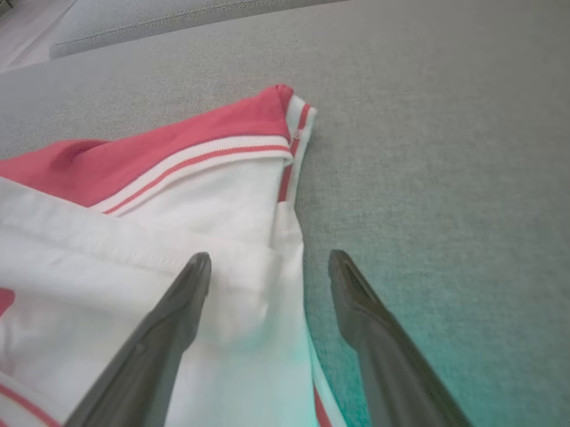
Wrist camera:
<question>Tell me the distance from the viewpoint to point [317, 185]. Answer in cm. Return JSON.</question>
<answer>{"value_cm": 14.6}</answer>
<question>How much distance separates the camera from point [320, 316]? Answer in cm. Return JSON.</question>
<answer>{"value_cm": 11.2}</answer>
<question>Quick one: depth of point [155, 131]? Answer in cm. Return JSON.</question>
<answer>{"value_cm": 15.8}</answer>
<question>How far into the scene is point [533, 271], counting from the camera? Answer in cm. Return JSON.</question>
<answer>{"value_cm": 11.4}</answer>
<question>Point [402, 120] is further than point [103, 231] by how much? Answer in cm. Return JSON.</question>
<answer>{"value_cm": 5.3}</answer>
